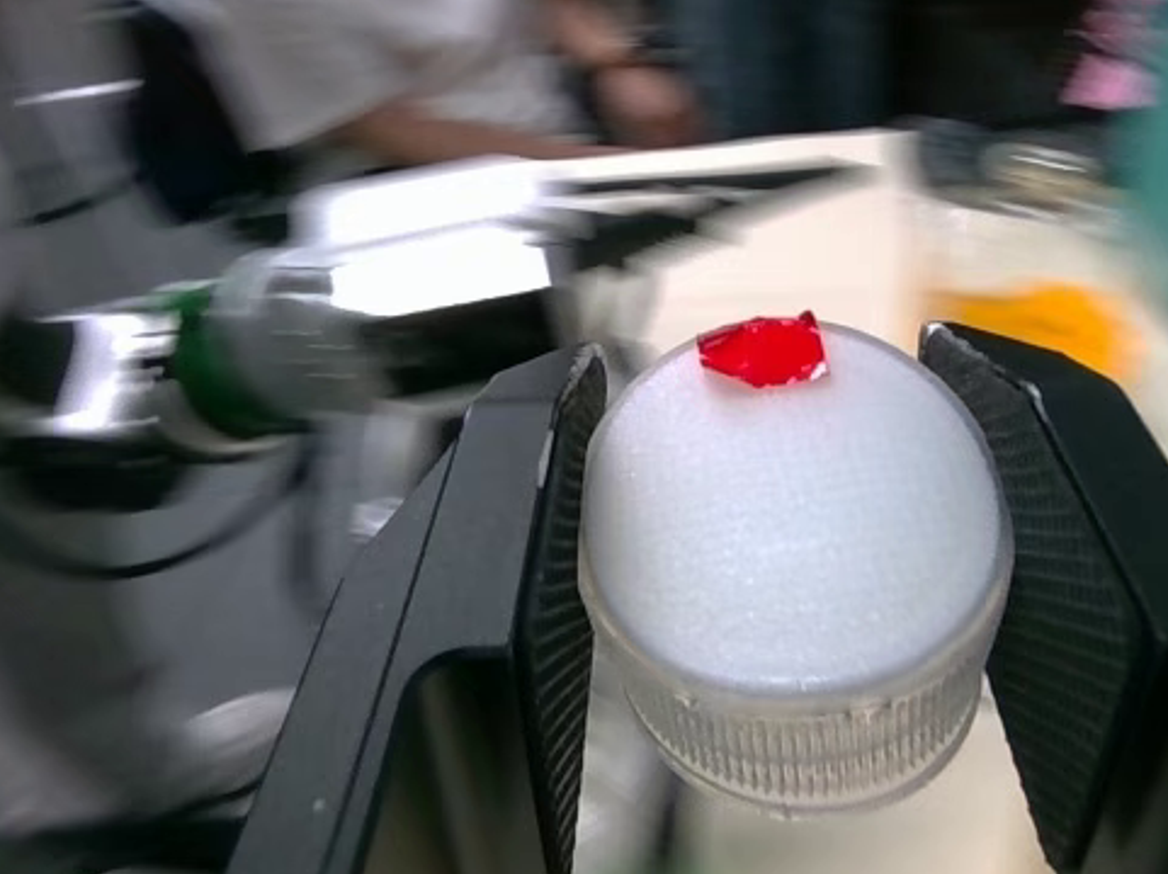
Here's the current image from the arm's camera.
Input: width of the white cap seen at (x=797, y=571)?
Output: 3.4 cm
